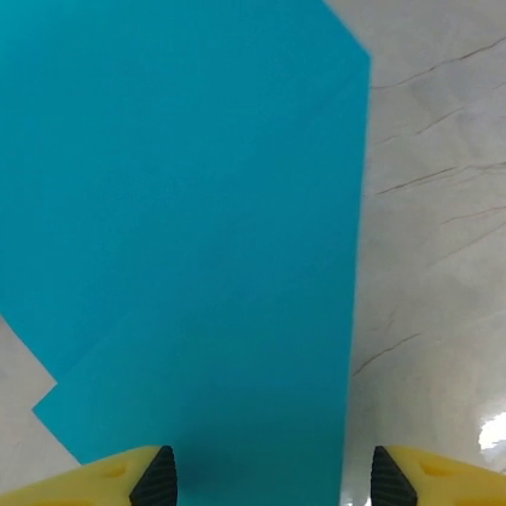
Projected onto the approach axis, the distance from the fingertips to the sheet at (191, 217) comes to 45 millimetres.
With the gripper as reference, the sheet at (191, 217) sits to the left.
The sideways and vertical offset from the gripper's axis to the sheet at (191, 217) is 20 millimetres left and 37 millimetres up.
